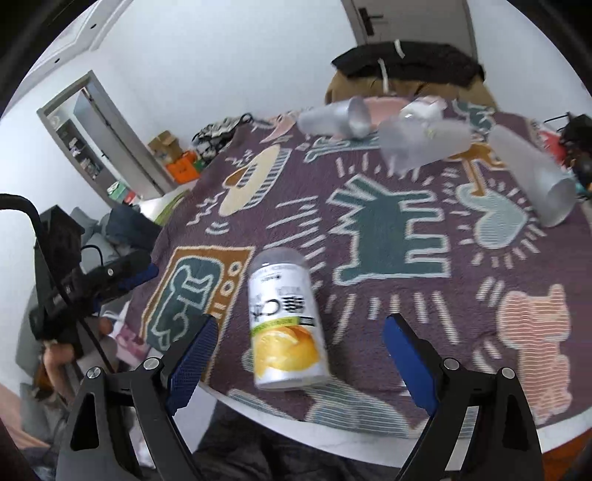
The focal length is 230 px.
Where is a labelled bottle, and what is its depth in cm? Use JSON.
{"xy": [284, 319], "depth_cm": 17.3}
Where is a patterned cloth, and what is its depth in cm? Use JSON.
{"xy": [444, 244], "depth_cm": 22.0}
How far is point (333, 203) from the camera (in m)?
0.315
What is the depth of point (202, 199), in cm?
44.2
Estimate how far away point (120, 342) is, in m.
1.052
